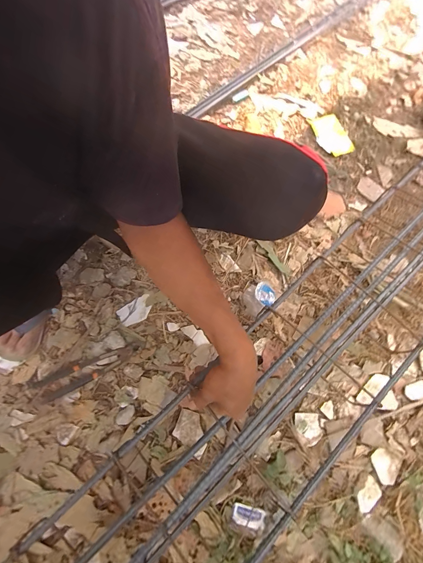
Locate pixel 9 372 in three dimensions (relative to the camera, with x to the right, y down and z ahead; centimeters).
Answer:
(-42.3, 19.1, 56.0)

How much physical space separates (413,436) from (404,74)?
3.709 feet

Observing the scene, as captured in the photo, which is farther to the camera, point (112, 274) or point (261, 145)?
point (112, 274)

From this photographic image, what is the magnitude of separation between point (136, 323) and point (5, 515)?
1.297 ft

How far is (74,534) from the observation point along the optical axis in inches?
18.53

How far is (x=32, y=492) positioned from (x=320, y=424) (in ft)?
1.842

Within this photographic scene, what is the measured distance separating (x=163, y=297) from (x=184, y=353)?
0.452ft

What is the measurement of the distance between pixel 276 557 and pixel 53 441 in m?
0.463

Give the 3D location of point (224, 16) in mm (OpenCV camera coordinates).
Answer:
(47, -950, 957)

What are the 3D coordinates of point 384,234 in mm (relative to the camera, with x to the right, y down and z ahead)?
(466, -127, 718)

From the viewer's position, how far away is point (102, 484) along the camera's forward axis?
0.489 meters

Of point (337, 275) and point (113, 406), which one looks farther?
point (337, 275)

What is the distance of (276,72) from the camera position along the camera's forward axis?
87.9 centimetres

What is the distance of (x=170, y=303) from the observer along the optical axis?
0.628 m

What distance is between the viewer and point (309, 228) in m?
0.719

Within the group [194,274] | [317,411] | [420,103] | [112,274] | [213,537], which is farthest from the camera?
[420,103]

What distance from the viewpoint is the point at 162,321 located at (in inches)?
24.18

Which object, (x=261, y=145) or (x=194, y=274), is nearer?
(x=261, y=145)

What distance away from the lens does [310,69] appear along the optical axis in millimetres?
901

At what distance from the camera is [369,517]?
502mm

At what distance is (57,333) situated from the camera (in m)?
0.584

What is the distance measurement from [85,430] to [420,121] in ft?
4.201

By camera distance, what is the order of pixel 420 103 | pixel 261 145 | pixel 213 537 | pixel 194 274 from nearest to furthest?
pixel 261 145 → pixel 194 274 → pixel 213 537 → pixel 420 103
